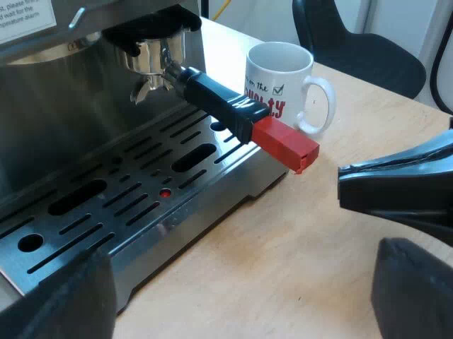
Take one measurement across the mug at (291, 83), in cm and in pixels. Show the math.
Real size: about 12.5 cm
Opposite edges: (247, 56), (334, 111)
Size in pixels = sqrt((334 - 247)^2 + (111 - 56)^2) = 103 px
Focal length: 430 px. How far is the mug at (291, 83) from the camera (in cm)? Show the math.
Depth = focal length * real size / size in pixels = 430 * 12.5 / 103 = 52.2 cm
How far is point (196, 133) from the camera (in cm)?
45.9
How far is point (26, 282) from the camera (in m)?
0.315
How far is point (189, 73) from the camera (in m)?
0.345
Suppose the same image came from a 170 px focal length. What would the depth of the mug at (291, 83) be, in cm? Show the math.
Depth = focal length * real size / size in pixels = 170 * 12.5 / 103 = 20.6 cm
